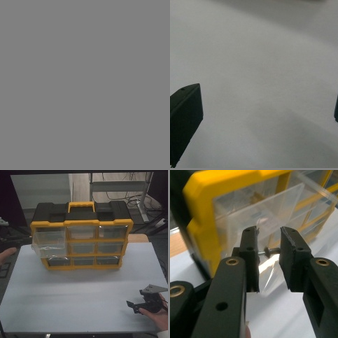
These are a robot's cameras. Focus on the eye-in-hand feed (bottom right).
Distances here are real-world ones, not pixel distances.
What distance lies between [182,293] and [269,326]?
34.0 centimetres

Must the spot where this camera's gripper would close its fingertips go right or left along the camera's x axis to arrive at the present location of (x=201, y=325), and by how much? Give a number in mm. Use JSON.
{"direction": "left", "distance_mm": 25}

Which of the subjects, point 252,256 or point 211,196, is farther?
point 211,196

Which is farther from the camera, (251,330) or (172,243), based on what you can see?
(172,243)

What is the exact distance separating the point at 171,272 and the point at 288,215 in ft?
1.157

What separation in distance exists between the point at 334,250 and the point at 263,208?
0.447 meters

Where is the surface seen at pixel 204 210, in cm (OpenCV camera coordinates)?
(-4.6, -3.9, 14.0)

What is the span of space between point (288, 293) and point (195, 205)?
34.5 cm

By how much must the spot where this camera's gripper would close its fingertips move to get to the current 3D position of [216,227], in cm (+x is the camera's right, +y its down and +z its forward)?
(-5.0, -2.4, 6.0)

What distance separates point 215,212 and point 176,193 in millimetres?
53

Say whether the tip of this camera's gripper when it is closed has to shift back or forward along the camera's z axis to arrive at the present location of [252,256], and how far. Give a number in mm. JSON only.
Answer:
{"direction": "back", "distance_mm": 18}

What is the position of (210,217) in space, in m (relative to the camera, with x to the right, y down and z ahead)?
(-0.042, -0.036, 0.152)

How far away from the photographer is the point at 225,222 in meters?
0.146

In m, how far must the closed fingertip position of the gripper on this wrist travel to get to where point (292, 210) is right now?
0.122

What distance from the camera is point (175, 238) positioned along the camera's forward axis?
1.668 ft

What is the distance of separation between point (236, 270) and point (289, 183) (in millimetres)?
173

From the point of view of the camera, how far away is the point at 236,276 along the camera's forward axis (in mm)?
69

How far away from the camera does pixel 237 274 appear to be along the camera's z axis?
71mm

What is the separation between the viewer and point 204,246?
0.579 feet

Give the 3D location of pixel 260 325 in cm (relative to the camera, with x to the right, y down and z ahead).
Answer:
(1.4, 16.8, 35.7)

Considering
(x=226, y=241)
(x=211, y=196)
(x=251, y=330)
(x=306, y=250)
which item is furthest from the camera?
(x=251, y=330)

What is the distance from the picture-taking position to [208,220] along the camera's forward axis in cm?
15.2

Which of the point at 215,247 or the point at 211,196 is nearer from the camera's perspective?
the point at 211,196

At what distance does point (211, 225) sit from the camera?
0.160 meters

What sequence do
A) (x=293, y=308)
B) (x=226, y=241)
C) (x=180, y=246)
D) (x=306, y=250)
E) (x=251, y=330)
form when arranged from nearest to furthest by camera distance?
1. (x=306, y=250)
2. (x=226, y=241)
3. (x=251, y=330)
4. (x=293, y=308)
5. (x=180, y=246)

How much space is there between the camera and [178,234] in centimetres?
51.7

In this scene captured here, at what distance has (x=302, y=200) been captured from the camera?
0.200 meters
